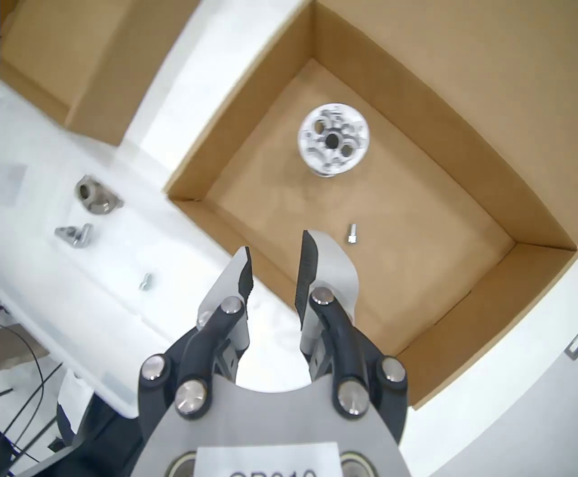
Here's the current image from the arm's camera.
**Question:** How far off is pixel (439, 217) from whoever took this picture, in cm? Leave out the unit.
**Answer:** 24.0

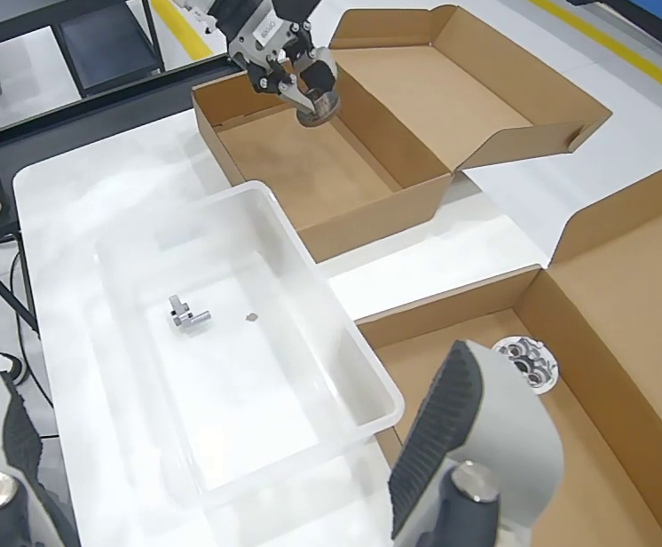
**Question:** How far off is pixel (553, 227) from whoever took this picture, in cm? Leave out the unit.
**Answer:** 137.7

